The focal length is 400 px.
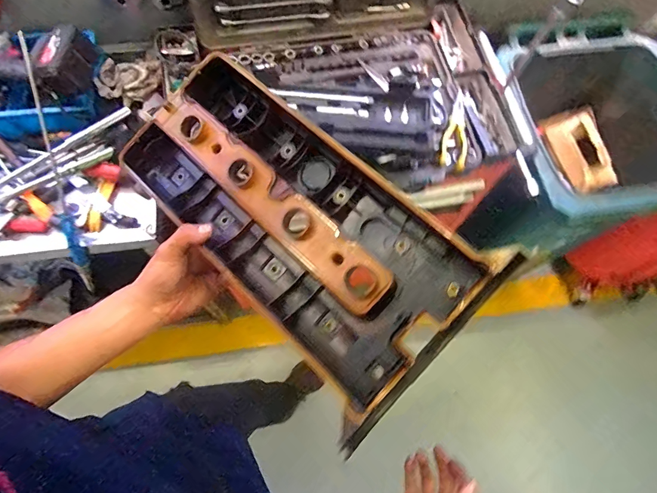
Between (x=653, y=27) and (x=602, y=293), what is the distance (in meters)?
0.99

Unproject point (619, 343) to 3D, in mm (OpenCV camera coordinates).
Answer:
(1249, 416, 1729)

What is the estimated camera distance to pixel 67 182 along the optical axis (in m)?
0.81

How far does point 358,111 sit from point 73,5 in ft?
2.03

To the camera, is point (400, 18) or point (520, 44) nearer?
point (400, 18)

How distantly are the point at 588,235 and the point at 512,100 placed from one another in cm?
52.3

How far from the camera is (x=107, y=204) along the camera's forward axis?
2.654ft

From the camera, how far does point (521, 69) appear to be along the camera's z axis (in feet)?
3.41

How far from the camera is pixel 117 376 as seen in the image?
1587 mm

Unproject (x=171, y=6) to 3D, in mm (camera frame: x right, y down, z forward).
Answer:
(-329, -504, 849)

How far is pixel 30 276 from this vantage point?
1.09 meters

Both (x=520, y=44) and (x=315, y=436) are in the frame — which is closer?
(x=520, y=44)

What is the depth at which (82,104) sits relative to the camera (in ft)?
2.68

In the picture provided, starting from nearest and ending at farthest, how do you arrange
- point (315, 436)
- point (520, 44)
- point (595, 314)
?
1. point (520, 44)
2. point (315, 436)
3. point (595, 314)

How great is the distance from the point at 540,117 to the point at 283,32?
0.84 m

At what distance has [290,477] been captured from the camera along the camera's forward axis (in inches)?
53.77

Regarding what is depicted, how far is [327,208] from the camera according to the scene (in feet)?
1.57

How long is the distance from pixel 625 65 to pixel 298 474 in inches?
61.89

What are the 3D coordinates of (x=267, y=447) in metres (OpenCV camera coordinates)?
(-0.209, 0.692, 1.390)

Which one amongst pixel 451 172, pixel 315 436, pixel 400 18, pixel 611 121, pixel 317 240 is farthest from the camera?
pixel 315 436

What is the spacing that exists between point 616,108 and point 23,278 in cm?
169.5

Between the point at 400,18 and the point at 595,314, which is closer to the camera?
the point at 400,18

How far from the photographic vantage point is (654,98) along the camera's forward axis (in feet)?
3.51
